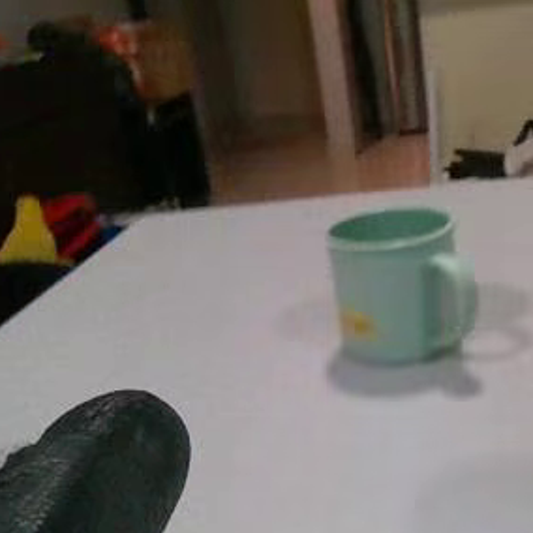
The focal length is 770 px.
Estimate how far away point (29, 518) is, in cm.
6.7
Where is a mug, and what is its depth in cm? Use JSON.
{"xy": [396, 284], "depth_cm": 42.3}
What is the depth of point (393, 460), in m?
0.389
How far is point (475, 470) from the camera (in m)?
0.373
